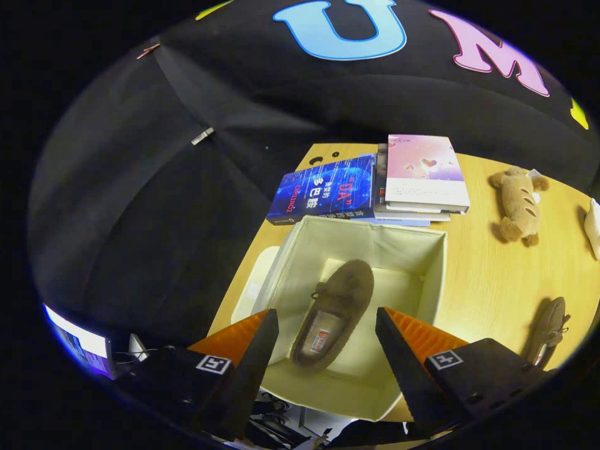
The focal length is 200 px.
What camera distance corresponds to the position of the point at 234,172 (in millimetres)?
869

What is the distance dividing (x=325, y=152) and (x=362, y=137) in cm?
14.5

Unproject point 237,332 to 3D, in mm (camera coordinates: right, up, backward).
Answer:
(-41, -74, -106)

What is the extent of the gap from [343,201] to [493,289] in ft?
1.218

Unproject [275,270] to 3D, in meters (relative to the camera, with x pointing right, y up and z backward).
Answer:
(-0.031, -0.065, -0.250)

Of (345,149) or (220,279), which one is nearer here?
(345,149)

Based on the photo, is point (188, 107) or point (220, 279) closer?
point (188, 107)

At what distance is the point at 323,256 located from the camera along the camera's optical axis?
35.8 centimetres

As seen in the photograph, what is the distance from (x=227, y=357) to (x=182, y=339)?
38.75 inches

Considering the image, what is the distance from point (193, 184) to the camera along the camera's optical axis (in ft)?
2.475

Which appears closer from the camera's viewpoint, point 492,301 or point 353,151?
point 492,301

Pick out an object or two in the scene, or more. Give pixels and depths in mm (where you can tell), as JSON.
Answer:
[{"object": "pale lid", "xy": [250, 284], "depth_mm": 499}, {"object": "wooden table", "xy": [504, 281]}, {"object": "box", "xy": [415, 246], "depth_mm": 234}]

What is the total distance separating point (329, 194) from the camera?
44.0 cm

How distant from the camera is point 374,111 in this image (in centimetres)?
51.1

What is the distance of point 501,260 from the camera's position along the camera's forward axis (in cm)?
25.1

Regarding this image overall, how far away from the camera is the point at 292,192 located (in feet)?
1.686

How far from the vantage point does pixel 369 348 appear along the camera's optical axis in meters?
0.283

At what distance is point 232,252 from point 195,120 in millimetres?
703
